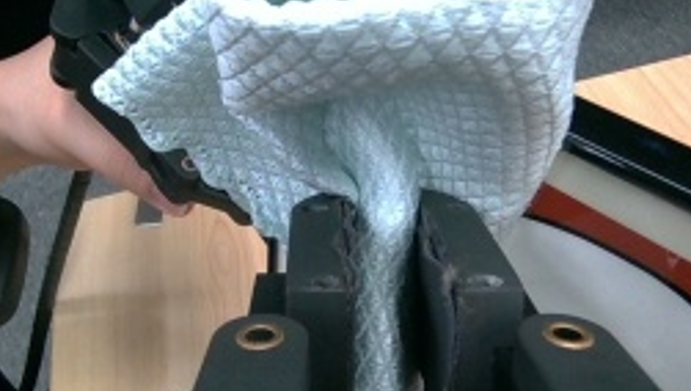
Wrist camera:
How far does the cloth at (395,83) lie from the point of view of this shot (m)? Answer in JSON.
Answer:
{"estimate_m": 0.082}
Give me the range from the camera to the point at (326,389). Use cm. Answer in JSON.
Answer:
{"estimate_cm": 7.6}
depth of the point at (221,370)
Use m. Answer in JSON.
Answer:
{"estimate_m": 0.064}
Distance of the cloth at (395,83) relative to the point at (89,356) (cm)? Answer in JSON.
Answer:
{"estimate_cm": 37.3}
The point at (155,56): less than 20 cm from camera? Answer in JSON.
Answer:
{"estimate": true}
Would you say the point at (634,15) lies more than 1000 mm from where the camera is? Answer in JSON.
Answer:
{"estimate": true}
